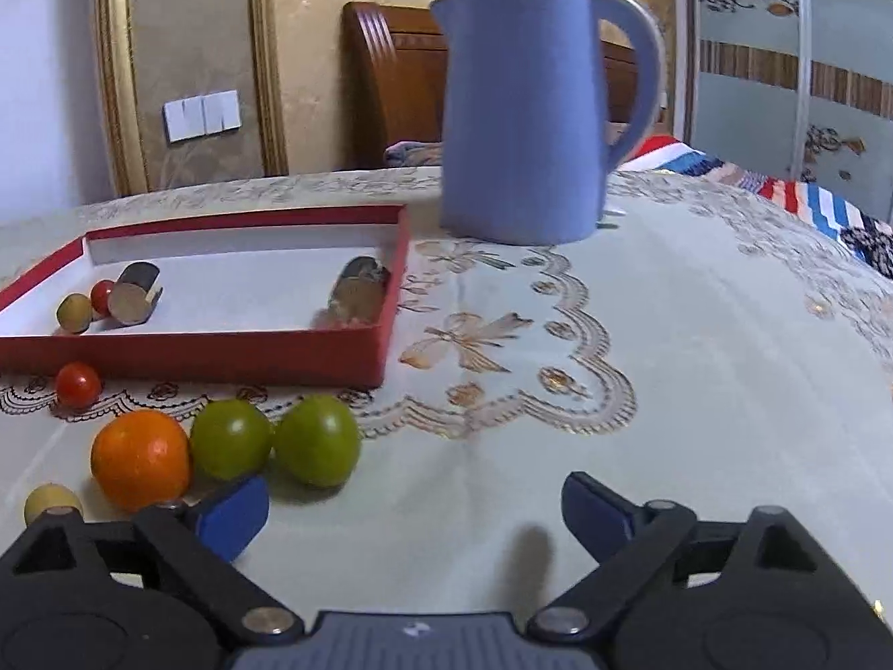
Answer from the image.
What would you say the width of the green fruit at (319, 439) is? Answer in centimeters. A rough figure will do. Looks like 3 centimeters.
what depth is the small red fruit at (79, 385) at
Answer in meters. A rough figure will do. The small red fruit at (79, 385) sits about 0.23 meters away.
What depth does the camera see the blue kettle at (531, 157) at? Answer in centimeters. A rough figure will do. I'd estimate 38 centimeters.
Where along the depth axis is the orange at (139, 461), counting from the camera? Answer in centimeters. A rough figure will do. Roughly 16 centimeters from the viewpoint.
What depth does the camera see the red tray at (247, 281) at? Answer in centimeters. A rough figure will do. About 35 centimeters.
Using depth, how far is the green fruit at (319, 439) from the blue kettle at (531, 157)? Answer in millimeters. About 306 millimeters.
